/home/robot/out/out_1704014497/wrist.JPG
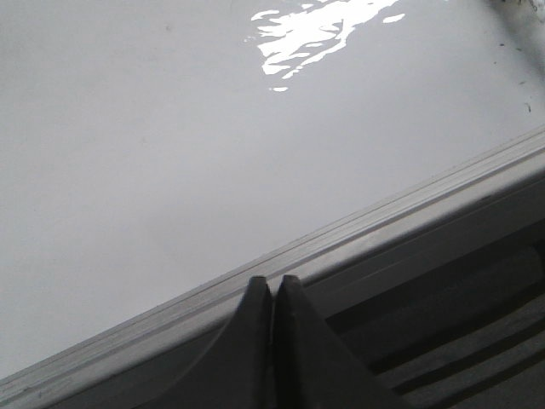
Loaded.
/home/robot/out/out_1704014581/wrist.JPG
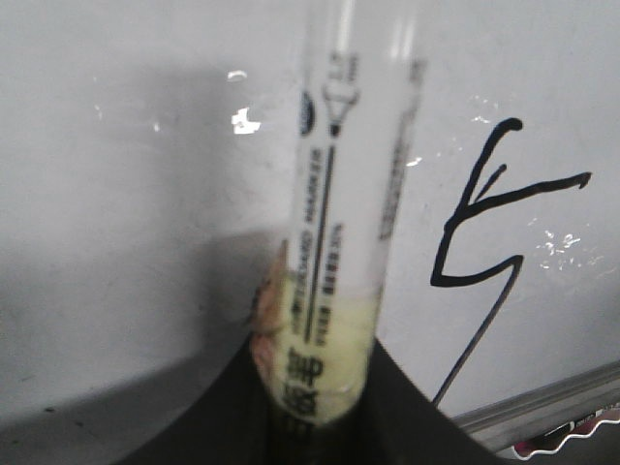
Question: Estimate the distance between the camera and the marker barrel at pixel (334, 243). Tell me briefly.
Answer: Maybe 6.7 cm.

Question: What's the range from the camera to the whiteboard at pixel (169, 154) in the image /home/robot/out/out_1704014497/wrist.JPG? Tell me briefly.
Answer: Depth: 21.7 cm.

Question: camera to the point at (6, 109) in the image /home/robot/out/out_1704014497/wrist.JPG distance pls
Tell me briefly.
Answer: Roughly 23.0 cm from the viewpoint.

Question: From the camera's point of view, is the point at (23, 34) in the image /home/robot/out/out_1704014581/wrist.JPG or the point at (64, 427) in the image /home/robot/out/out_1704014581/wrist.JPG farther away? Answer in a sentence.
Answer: That would be the point at (64, 427) in the image /home/robot/out/out_1704014581/wrist.JPG.

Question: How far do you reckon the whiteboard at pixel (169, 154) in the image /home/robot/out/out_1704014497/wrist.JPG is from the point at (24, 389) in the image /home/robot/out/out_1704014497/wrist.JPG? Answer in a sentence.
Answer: They're about 12.2 cm apart.

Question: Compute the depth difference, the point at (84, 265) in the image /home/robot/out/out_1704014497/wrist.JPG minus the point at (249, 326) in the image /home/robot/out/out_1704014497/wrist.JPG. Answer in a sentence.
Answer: The point at (84, 265) in the image /home/robot/out/out_1704014497/wrist.JPG is 13.0 cm farther back.

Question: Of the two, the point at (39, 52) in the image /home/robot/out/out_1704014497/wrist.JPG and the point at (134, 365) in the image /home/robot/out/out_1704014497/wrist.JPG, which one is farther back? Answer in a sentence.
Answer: The point at (39, 52) in the image /home/robot/out/out_1704014497/wrist.JPG is more distant.

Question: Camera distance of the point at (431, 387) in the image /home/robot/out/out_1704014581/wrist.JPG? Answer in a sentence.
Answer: Its depth is about 16.5 cm.

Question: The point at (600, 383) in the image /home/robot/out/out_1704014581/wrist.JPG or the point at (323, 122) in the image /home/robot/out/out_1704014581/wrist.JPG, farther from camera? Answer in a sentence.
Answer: The farther one is the point at (600, 383) in the image /home/robot/out/out_1704014581/wrist.JPG.

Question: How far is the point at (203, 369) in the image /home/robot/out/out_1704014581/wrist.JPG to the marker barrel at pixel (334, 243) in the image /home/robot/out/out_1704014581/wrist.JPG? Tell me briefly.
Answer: Straight line: 7.6 cm.

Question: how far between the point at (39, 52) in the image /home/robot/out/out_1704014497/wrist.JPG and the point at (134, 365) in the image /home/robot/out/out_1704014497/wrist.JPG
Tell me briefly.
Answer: Close to 17.2 cm.

